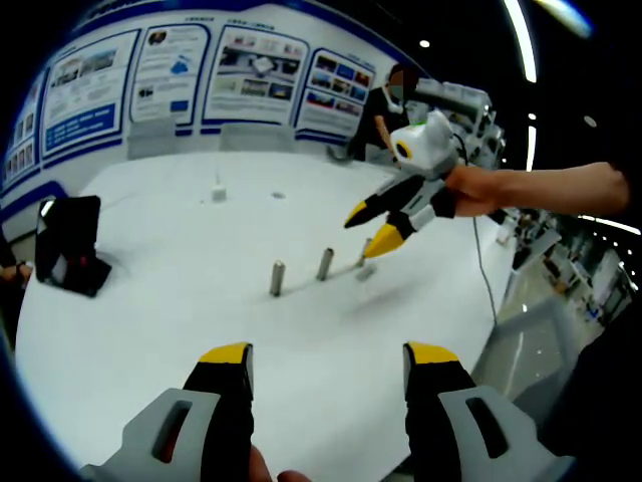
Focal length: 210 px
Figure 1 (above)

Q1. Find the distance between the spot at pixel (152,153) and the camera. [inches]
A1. 46.2 inches.

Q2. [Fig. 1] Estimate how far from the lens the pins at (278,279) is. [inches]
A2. 10.5 inches.

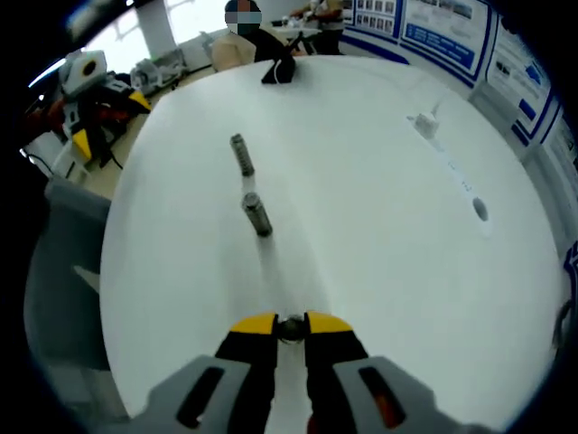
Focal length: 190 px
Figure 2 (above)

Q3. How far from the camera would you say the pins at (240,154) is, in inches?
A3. 7.3 inches.

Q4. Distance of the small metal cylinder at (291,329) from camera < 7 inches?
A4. Yes.

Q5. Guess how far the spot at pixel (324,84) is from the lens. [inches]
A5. 13.3 inches.

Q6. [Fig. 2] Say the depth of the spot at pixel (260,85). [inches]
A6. 13.8 inches.

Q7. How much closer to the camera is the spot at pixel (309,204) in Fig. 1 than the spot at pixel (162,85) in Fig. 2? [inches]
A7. 33.6 inches.

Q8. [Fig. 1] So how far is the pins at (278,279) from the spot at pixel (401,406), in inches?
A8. 8.7 inches.

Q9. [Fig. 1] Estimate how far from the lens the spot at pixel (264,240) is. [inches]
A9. 15.2 inches.

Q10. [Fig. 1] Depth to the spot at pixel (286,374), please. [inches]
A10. 7.7 inches.

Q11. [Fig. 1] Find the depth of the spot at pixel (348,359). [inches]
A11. 9.1 inches.

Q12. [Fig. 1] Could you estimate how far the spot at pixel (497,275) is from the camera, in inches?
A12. 20.6 inches.

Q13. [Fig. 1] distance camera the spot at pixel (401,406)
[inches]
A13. 7.2 inches.

